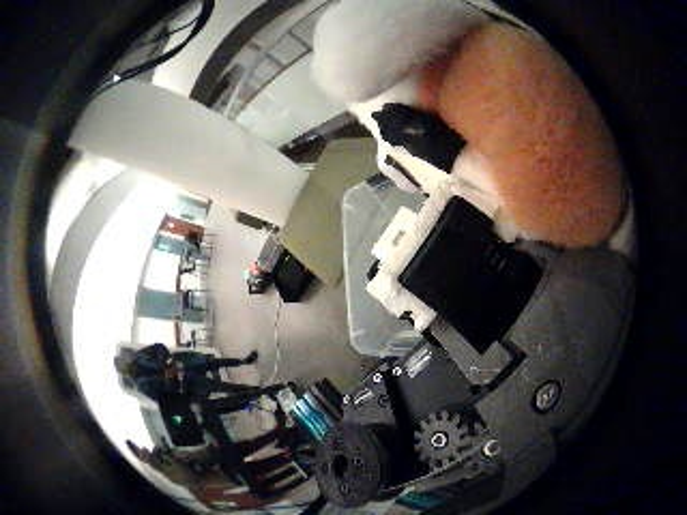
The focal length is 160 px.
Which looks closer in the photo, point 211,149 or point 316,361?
point 211,149

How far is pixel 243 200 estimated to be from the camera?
3.124 ft

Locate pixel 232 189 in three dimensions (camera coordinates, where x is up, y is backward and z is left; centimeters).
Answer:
(39.8, -84.8, 68.1)

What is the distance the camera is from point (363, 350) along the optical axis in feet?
1.12

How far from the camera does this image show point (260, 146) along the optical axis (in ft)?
2.84

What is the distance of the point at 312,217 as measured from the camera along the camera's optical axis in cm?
85.6

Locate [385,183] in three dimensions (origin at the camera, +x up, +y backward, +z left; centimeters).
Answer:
(20.0, -42.9, -12.7)

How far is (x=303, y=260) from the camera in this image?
82.8 centimetres

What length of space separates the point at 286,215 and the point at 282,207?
0.10 meters

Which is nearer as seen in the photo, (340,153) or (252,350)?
(340,153)

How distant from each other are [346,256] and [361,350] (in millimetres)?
242

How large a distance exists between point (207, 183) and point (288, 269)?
1032 mm

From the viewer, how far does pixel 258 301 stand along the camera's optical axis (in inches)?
71.15

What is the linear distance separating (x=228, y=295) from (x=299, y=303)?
203.4cm

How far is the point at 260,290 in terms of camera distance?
1.71m

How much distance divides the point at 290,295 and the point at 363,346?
1.19m

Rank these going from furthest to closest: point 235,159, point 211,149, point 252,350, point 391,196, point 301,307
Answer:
point 252,350 > point 301,307 > point 235,159 > point 211,149 > point 391,196

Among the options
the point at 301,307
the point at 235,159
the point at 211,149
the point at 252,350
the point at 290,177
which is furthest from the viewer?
the point at 252,350

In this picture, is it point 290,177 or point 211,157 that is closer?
point 211,157

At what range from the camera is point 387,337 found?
0.39 metres

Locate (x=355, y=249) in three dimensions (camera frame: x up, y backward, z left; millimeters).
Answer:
(9, -464, -41)

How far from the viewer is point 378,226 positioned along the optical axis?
581mm

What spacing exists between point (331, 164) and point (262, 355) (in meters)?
2.06
